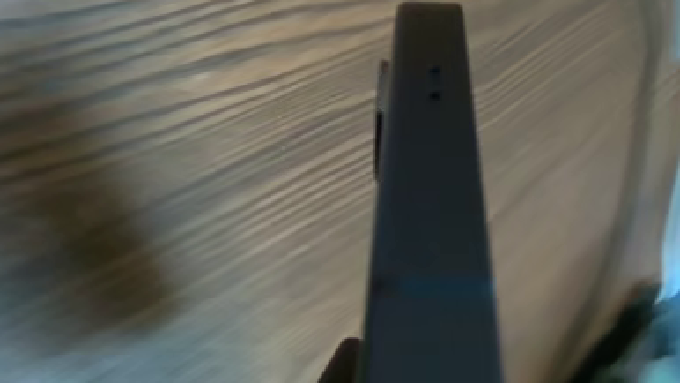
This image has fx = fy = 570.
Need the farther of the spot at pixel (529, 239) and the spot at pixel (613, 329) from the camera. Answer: The spot at pixel (613, 329).
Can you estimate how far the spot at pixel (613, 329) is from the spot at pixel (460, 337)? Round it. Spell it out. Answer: Forty-nine centimetres.
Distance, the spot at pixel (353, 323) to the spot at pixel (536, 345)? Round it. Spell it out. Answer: Twenty centimetres.
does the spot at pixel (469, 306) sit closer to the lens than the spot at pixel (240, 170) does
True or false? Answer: True.
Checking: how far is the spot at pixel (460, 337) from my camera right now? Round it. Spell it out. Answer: Six centimetres.
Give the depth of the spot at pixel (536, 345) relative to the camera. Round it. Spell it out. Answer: Thirty-nine centimetres.
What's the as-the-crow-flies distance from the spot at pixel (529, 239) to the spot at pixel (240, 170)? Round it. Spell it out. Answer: Twenty-two centimetres.
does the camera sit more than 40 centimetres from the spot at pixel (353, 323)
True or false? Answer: False.
